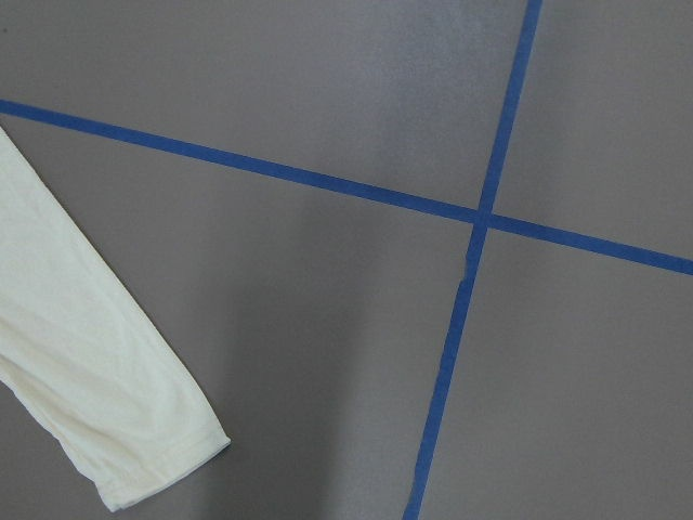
Input: How far is the point at (2, 120) from me, looking through this camera?
A: 0.602 metres
B: 0.234 metres
C: 0.375 metres
D: 0.966 metres
Output: C
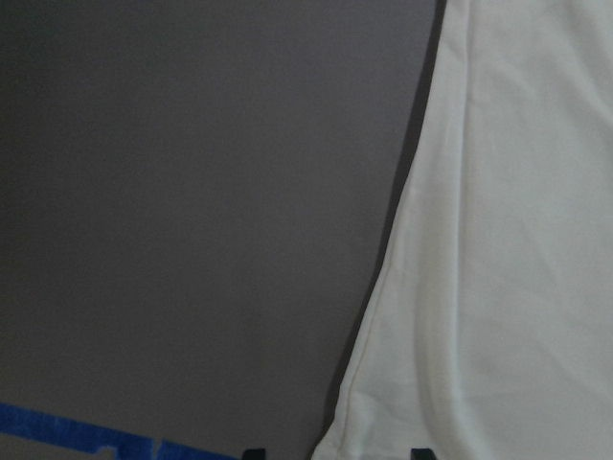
Input: How far is the point at (366, 65) from me, looking through this camera?
A: 0.285 metres
B: 0.175 metres
Output: B
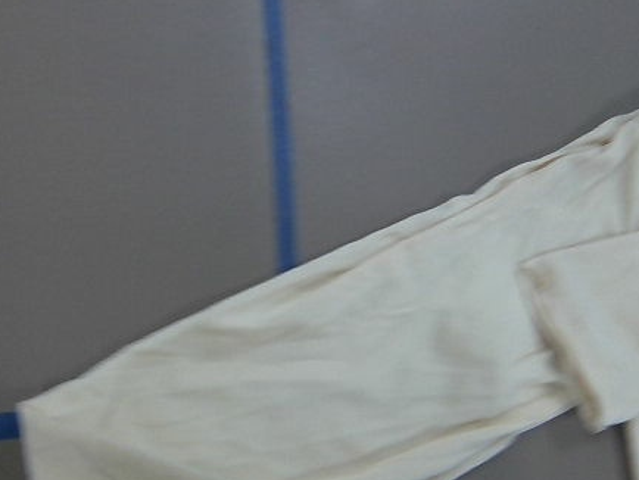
Input: How far is the point at (66, 186) from me, looking through this camera?
A: 0.279 metres
B: 0.065 metres
C: 0.576 metres
D: 0.135 metres
Output: A
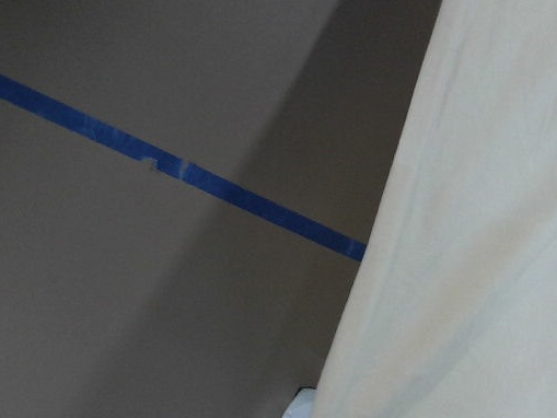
Input: How far is the point at (35, 333) from me, looking through this camera?
A: 0.548 metres
B: 0.253 metres
Output: B
